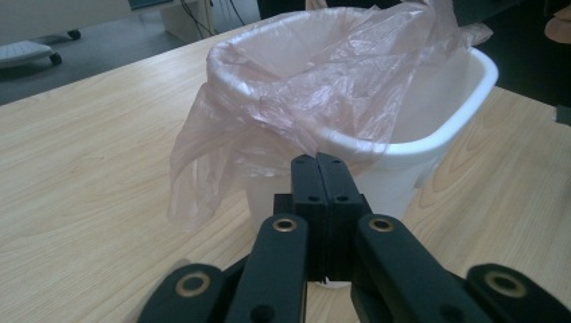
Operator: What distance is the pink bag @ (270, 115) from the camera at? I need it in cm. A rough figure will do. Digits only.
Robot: 12
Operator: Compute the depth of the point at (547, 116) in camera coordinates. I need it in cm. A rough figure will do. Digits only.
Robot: 39
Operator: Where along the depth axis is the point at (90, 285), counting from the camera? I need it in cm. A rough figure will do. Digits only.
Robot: 22
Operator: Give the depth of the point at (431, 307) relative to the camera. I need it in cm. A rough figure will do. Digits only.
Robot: 5
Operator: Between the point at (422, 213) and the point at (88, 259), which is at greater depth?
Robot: point at (422, 213)
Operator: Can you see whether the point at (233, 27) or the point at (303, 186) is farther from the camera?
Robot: point at (233, 27)
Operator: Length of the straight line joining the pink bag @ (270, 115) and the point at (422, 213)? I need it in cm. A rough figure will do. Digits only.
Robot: 22
